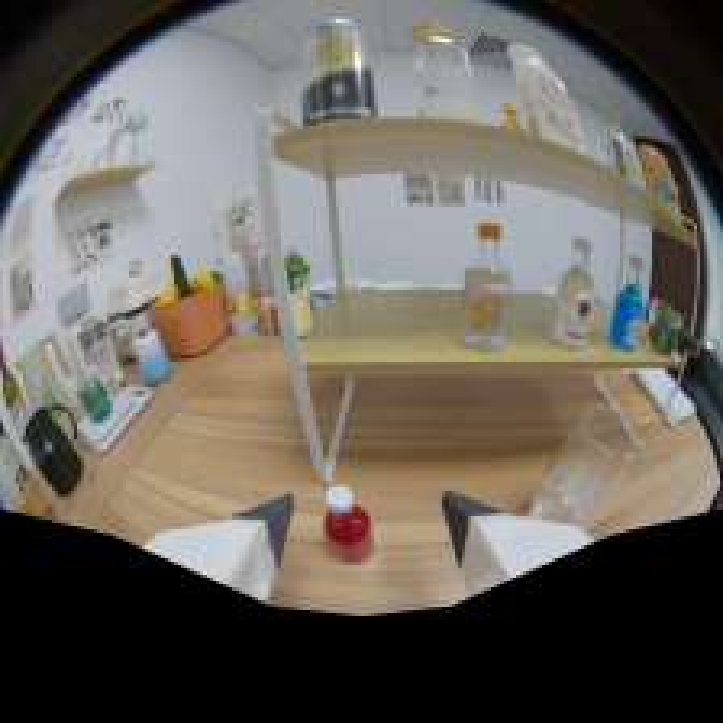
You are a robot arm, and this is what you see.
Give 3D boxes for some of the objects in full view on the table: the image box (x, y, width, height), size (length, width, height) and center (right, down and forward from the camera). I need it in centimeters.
small red bottle: [326, 484, 48, 81], [3.6, 2.7, 9.8], [-0.8, 13.6, 18.9] cm

